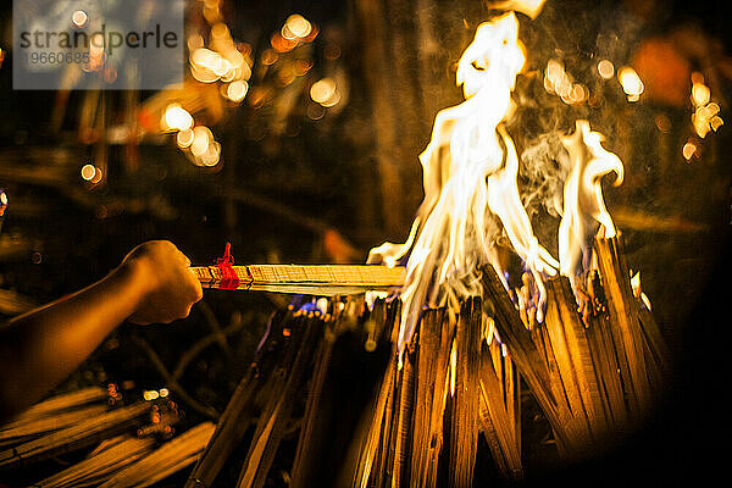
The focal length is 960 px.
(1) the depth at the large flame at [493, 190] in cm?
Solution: 116.3 centimetres
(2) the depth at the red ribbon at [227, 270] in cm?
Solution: 96.2 centimetres
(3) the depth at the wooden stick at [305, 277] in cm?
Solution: 98.3 centimetres
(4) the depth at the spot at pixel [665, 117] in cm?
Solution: 117.2 centimetres
